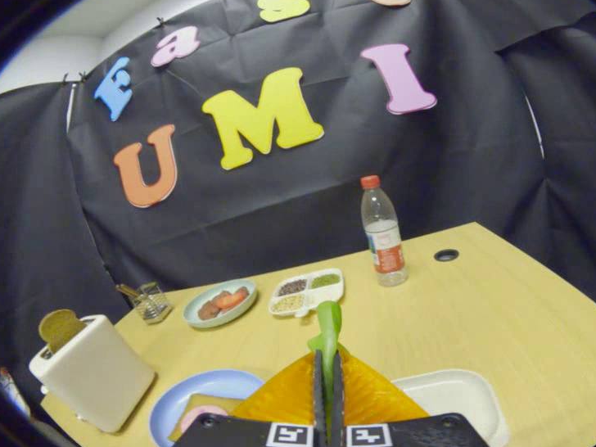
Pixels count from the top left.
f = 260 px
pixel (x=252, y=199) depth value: 864mm
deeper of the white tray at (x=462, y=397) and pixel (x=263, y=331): Pixel (x=263, y=331)
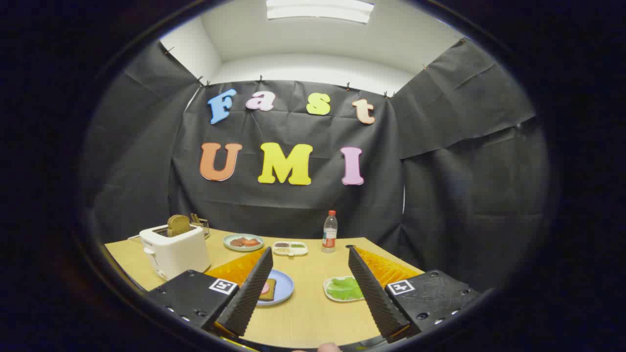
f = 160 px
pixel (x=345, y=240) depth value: 864mm
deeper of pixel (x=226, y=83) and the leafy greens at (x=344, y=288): Pixel (x=226, y=83)
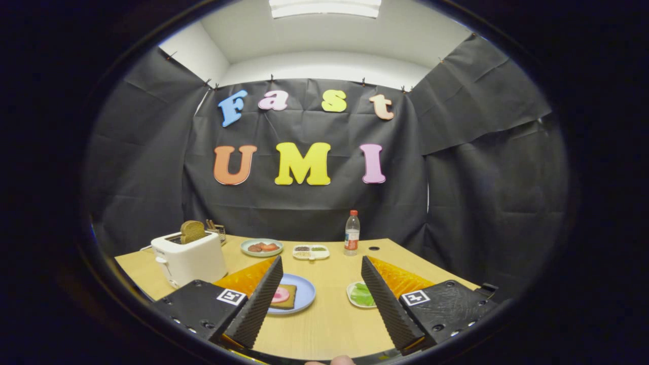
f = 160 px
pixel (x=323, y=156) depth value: 1067mm
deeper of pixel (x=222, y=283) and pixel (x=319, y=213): Pixel (x=319, y=213)
